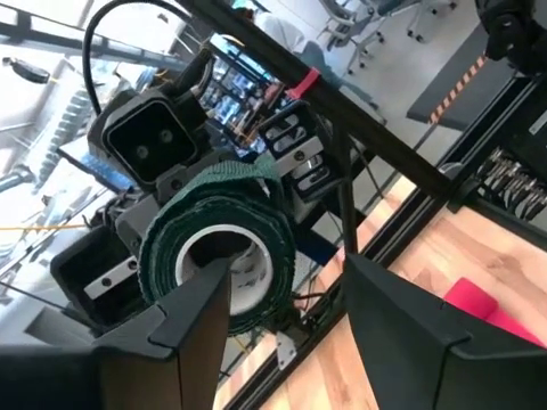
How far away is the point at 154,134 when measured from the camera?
0.754ft

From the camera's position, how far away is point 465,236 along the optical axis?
0.559 m

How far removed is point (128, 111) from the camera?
22.5 cm

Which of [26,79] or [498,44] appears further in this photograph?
[26,79]

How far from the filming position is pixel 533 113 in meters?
0.592

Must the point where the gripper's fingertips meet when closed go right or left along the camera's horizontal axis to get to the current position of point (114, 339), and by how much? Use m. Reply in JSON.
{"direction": "left", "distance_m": 0.031}

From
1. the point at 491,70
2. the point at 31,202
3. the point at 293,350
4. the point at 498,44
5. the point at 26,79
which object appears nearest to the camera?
the point at 498,44

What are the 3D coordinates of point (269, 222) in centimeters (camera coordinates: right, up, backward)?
(-0.1, -0.6, -11.7)

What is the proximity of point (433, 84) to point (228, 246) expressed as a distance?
3.333 m

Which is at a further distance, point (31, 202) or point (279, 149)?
point (31, 202)

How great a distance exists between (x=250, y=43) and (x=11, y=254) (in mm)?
4999

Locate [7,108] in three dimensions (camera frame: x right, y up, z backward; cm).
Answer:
(-270.5, 97.9, -361.1)

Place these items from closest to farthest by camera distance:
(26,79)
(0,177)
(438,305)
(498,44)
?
(438,305)
(498,44)
(26,79)
(0,177)

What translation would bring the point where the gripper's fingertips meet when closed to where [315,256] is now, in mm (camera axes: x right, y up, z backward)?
(119, -136, -1009)

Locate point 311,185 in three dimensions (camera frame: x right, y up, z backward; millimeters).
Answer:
(24, 13, -237)

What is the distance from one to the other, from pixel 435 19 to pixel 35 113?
4.459 metres

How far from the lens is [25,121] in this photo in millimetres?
4022

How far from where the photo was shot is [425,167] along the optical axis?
0.612 metres

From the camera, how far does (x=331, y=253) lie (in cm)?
111.2

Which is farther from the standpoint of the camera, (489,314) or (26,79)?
(26,79)

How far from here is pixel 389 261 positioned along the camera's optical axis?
0.671 meters

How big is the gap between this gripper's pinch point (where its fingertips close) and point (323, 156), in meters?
0.131

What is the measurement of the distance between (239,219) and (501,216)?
525 mm

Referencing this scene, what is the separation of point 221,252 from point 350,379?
53.9 cm

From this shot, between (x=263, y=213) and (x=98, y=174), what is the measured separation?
955 mm

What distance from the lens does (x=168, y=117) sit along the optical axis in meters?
0.229

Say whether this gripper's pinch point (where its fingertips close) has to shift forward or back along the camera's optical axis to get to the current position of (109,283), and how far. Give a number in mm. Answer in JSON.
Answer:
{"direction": "forward", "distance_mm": 112}
